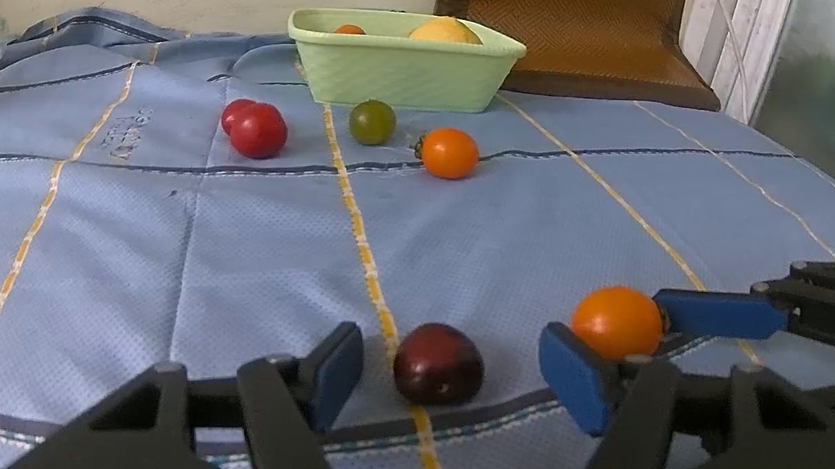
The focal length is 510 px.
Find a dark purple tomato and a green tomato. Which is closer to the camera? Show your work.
Dark purple tomato: at (439, 363), depth ~ 14.2 cm
Green tomato: at (371, 122), depth ~ 28.3 cm
Compare the depths: 14.2 < 28.3
Closer to the camera: dark purple tomato
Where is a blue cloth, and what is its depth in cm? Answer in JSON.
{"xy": [514, 238], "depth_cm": 23.3}
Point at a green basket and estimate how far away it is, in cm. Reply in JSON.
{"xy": [401, 74], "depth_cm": 33.1}
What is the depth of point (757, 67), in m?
0.587
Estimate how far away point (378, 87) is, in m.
0.334
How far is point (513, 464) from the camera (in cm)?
13.6
